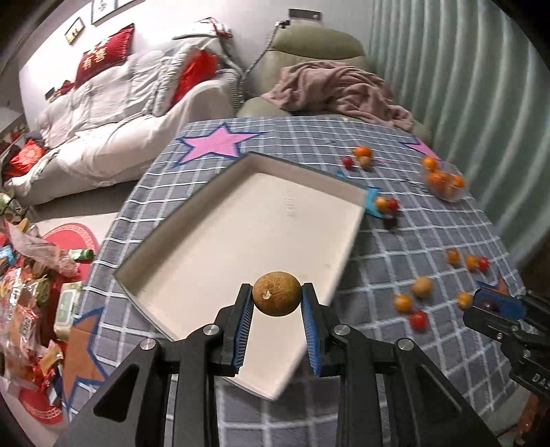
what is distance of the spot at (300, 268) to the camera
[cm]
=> 23.4 cm
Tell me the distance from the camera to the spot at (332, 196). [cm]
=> 31.8 cm
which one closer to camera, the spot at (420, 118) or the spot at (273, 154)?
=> the spot at (273, 154)
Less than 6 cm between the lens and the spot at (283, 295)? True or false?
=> false
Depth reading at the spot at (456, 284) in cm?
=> 21.4 cm
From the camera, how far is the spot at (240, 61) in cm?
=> 116.9 cm
